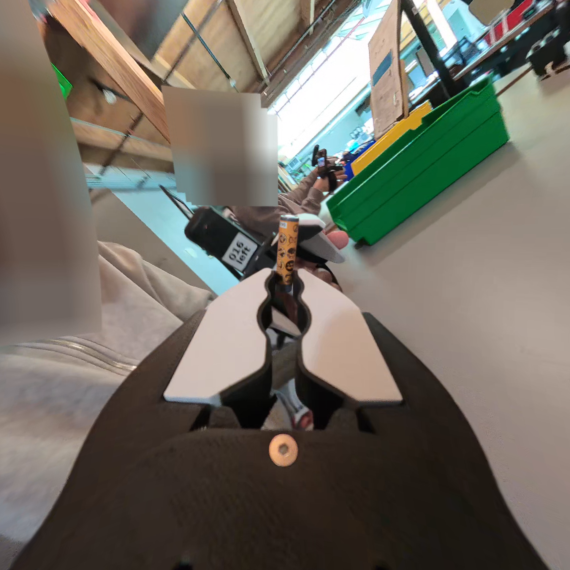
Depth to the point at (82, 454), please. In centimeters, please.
Roughly 5.3 centimeters
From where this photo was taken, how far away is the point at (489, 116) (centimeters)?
Roughly 36.6 centimeters
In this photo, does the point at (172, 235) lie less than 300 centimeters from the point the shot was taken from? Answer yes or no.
No
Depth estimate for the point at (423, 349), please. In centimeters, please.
Roughly 19.7 centimeters
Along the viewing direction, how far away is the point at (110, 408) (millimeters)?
Roughly 61 millimeters
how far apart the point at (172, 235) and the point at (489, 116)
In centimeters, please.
Roughly 466.9 centimeters
